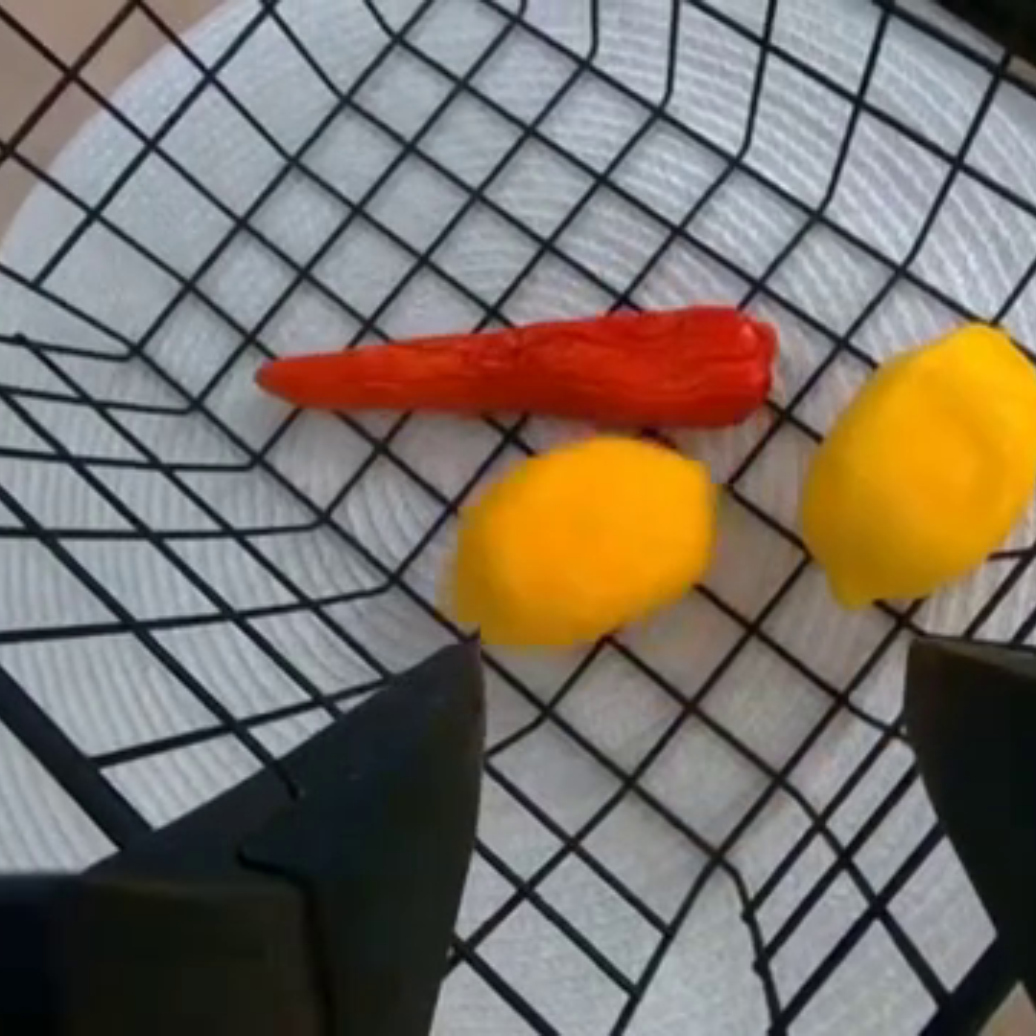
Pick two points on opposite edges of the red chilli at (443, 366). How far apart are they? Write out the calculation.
Real span ≈ 14.4 cm
Edges: (260, 366), (775, 366)
Span in pixels = 775 - 260 = 515 px
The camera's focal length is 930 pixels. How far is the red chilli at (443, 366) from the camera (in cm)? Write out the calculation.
Depth = focal length × real span / span in pixels = 930 × 14.4 / 515 = 26.0 cm
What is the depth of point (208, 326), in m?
0.29
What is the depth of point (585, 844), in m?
0.24
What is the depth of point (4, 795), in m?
0.27
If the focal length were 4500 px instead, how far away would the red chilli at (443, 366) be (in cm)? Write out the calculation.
Depth = focal length × real span / span in pixels = 4500 × 14.4 / 515 = 125.8 cm
